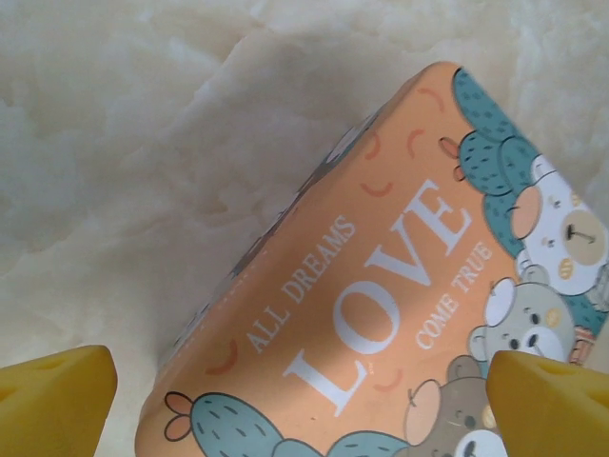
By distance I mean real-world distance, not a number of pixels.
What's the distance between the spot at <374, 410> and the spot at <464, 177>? About 8.9 cm
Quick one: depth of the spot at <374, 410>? About 12.4 cm
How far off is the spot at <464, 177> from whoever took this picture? About 13.8 cm
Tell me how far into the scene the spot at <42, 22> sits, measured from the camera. About 16.5 cm
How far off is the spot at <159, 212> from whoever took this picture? About 17.6 cm
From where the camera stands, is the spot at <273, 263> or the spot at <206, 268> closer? The spot at <273, 263>
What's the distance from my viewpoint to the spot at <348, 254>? About 12.3 cm
